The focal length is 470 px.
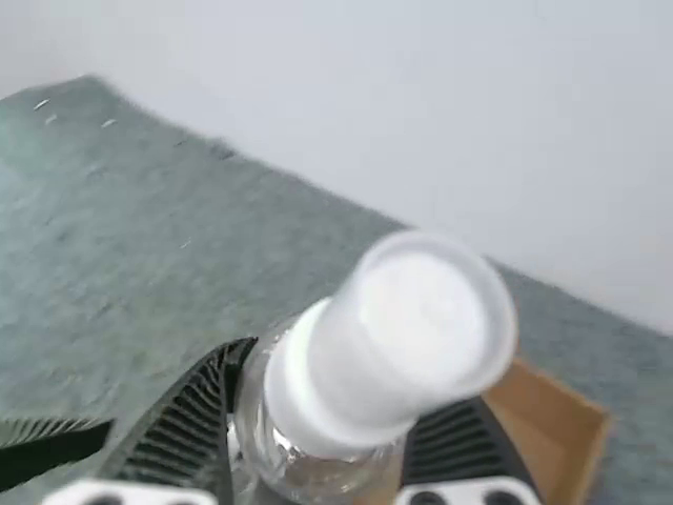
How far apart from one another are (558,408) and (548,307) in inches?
5.89

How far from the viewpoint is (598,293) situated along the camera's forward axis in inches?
20.42

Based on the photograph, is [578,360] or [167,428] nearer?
[167,428]

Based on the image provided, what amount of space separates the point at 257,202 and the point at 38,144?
0.851ft

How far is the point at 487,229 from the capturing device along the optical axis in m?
0.550

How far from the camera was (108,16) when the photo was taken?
62.7 cm

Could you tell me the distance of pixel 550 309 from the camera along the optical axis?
494 mm

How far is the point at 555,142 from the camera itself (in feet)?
1.472

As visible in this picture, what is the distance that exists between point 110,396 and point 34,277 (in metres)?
0.144

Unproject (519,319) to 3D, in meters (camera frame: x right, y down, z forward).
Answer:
(0.178, 0.067, 0.485)

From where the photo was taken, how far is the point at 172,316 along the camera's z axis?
0.400 m

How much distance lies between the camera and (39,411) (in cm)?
32.9

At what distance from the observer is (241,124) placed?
2.061 ft

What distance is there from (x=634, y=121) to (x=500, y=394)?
257mm

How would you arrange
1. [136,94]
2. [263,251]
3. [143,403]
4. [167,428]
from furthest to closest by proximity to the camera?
[136,94]
[263,251]
[143,403]
[167,428]

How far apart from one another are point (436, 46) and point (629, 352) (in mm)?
346

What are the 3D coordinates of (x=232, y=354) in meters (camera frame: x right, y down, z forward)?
(-0.027, 0.024, 0.112)

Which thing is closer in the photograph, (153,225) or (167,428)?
(167,428)

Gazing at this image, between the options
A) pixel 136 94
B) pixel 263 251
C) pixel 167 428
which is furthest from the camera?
pixel 136 94

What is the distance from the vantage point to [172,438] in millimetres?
87

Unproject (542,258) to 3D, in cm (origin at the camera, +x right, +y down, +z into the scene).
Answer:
(22.1, 0.5, 53.5)

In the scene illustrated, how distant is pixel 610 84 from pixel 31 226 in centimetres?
53.6

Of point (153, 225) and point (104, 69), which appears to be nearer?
point (153, 225)
